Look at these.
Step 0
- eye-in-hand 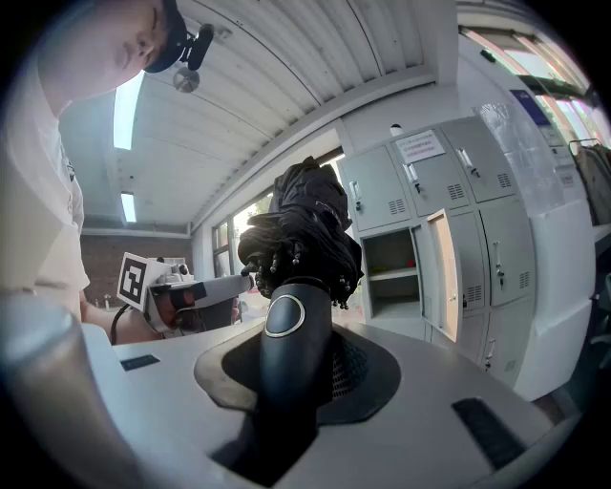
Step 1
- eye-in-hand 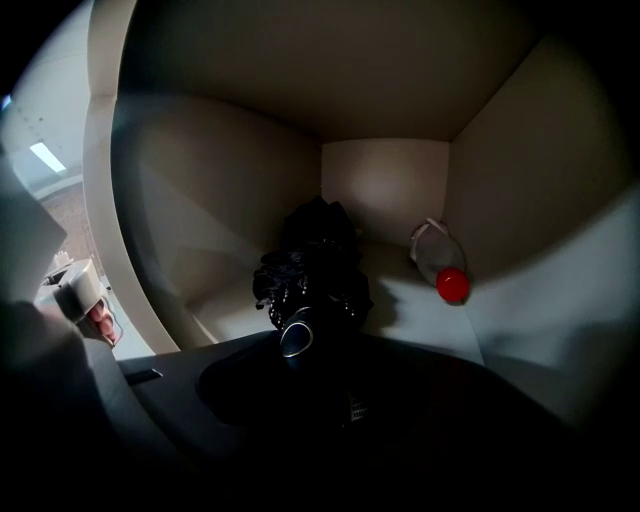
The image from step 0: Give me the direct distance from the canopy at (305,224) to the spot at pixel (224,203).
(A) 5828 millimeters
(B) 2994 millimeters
B
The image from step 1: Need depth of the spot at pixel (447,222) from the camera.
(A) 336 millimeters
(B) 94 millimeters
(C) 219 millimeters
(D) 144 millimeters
C
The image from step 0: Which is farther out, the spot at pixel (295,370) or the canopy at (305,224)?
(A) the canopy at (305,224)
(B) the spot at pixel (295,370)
A
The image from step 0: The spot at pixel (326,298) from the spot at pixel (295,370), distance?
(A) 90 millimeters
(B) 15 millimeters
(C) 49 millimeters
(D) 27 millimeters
C
